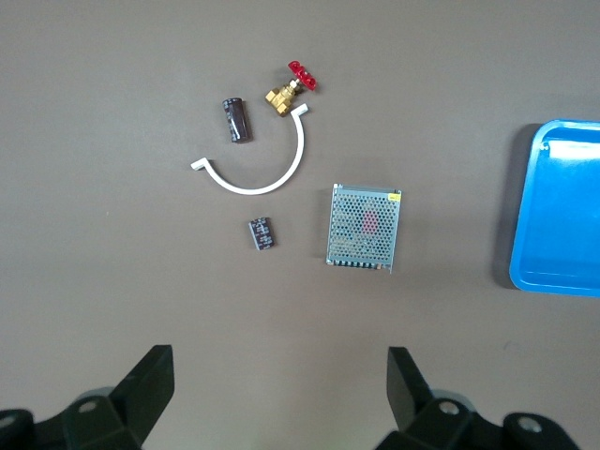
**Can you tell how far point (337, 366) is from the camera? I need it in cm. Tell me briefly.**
62.9 centimetres, roughly.

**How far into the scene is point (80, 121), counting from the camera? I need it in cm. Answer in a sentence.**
The camera is 57.1 centimetres from point (80, 121).

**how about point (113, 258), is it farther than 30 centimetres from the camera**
yes

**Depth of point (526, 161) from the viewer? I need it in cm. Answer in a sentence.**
Its depth is about 56.6 centimetres.

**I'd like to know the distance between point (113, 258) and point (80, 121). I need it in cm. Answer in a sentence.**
I'd say 22.5 centimetres.

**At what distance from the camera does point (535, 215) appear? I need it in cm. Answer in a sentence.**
It's 57.6 centimetres away.

